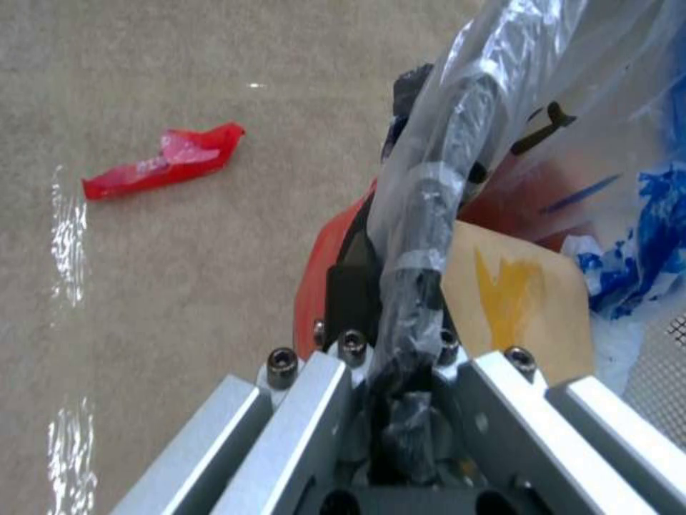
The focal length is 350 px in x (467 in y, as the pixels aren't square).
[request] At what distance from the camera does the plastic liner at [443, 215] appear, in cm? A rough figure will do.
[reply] Estimated at 10 cm.
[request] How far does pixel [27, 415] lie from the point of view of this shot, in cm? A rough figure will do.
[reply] It's roughly 37 cm from the lens.
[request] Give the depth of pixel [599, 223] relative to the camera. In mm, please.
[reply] Maybe 198 mm.
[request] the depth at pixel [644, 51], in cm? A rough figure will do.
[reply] Maybe 16 cm.
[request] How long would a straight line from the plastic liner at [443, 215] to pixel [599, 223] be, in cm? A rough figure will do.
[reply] Estimated: 15 cm.
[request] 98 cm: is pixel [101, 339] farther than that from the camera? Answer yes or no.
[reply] No.
